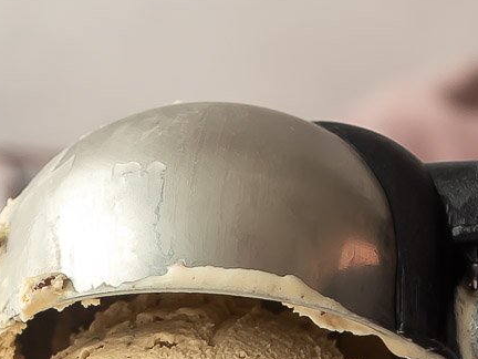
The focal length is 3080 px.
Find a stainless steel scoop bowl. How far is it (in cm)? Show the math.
Location: (207, 233)
Endpoints: (8, 221), (466, 297)
Size in the image = √((466 − 8)² + (297 − 221)²) = 464 px
Real size ≈ 5.4 cm
Distance = focal length × real size / size in the image = 3080 × 5.4 / 464 = 35.8 cm
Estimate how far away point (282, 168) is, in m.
0.36
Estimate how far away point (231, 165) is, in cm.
35.6
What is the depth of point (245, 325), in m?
0.38
